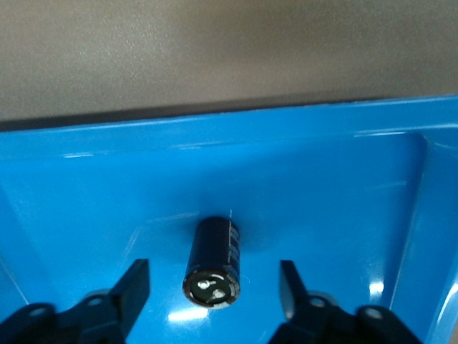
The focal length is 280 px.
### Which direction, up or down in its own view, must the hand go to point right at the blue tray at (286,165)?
Up

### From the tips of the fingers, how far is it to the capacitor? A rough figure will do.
26 mm

